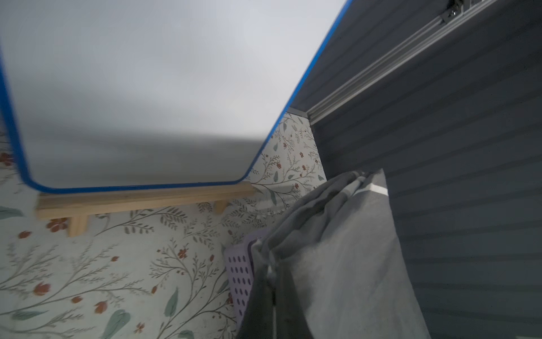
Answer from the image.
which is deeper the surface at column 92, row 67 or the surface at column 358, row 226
The surface at column 358, row 226
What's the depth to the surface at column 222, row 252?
12.7 inches
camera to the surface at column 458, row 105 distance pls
17.7 inches
